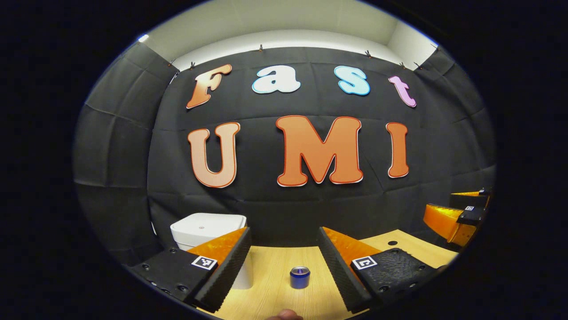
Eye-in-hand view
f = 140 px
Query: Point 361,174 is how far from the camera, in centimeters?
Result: 55.2
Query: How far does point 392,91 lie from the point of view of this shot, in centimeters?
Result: 52.4
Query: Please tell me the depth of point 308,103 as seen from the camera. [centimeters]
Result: 60.0
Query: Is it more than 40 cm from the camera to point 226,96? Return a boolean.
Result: true
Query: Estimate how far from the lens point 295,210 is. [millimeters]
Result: 604
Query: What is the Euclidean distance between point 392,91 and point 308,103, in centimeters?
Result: 51.7
